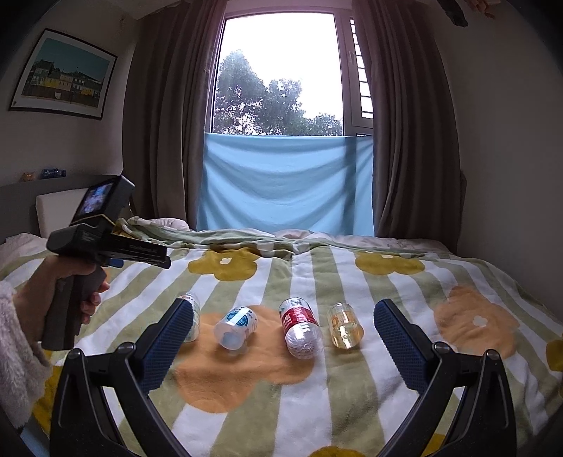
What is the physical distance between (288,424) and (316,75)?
1603mm

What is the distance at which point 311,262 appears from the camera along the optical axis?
71.1cm

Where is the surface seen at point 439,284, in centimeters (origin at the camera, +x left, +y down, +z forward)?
(-43.8, 12.4, 47.6)

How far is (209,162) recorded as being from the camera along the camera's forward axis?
122.7 centimetres

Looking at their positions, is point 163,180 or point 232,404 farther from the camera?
point 163,180

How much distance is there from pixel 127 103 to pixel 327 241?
150.5cm

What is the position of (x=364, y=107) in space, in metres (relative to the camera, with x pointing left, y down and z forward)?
(-0.517, -0.834, 1.103)

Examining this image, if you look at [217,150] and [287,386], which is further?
[217,150]

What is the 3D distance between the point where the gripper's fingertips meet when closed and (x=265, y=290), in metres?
0.46

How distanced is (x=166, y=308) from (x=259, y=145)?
104.9 centimetres

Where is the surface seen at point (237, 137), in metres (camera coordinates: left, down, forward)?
(0.265, -0.620, 1.184)

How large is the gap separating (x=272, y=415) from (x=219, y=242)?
0.71 m

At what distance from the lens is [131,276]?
0.56 m

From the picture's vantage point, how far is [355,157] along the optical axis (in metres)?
1.18

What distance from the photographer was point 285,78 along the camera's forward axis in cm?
111.5

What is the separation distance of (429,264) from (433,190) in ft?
2.20

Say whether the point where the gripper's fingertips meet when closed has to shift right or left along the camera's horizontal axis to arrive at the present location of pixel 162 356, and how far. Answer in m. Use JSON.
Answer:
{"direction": "left", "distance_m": 0.053}

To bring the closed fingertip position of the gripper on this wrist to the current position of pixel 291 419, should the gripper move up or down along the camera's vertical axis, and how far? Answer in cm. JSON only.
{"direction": "down", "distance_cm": 19.4}

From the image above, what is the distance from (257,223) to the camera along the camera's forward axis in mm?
1297

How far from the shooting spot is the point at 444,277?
0.49 m

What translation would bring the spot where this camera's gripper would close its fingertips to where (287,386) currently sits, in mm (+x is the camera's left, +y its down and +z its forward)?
(-8, 181, 140)

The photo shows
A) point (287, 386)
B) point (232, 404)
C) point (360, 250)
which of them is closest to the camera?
point (232, 404)

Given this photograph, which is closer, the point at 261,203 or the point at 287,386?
the point at 287,386

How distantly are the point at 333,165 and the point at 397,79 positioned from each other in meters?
0.69

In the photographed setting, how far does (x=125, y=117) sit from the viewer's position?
3.161 ft

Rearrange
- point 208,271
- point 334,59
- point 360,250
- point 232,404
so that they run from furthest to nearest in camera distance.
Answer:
point 334,59 > point 360,250 > point 208,271 > point 232,404

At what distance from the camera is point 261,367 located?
1.005 feet
